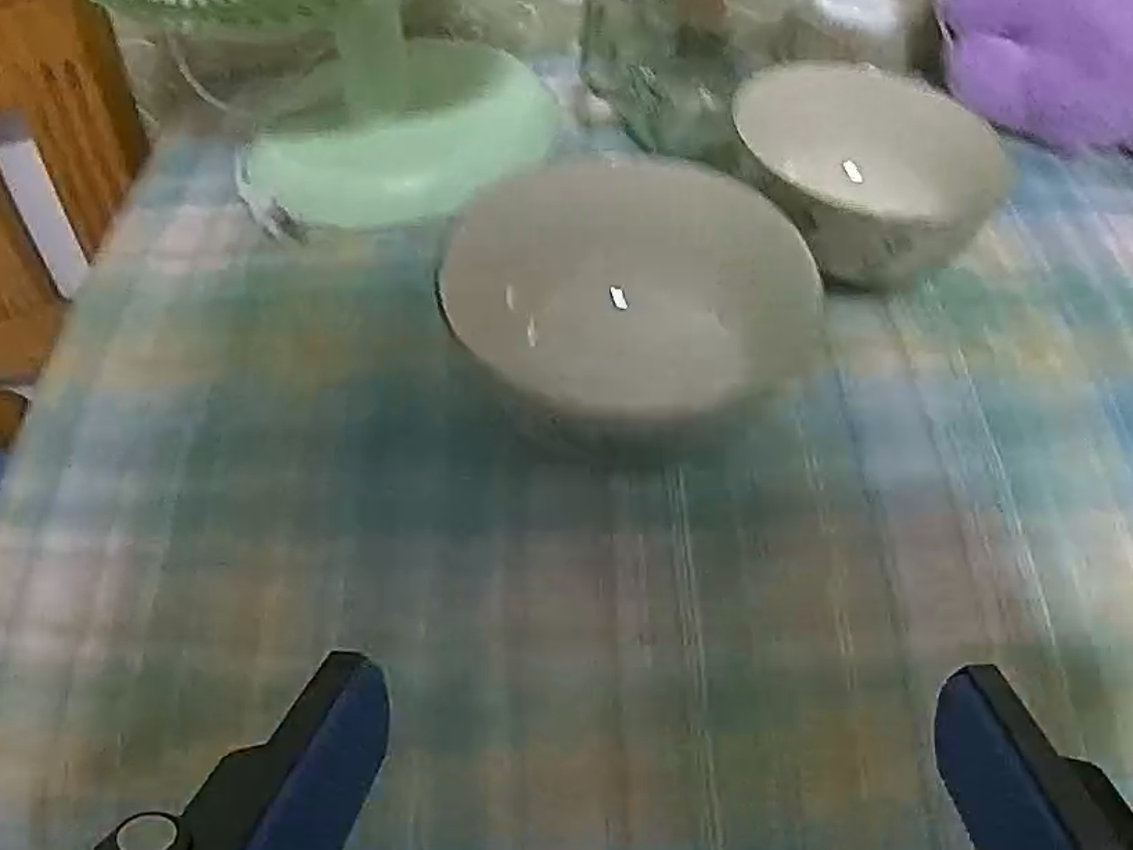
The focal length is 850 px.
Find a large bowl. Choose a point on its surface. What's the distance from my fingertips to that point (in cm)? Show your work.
Where the fingertips would meet: pixel (655, 657), depth ~ 13.1 cm
Large bowl: pixel (629, 299), depth ~ 31.7 cm
Forward = object depth - fingertip depth = 31.7 - 13.1 = 18.6 cm
Right of the fingertips ~ -1.0 cm
Down from the fingertips ~ -8.6 cm
Distance = sqrt(forward**2 + right**2 + down**2) = sqrt(18.6**2 + (-1.0)**2 + (-8.6)**2) = 20.5 cm
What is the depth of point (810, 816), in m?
0.236
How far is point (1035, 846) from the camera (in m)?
0.076
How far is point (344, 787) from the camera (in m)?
0.094
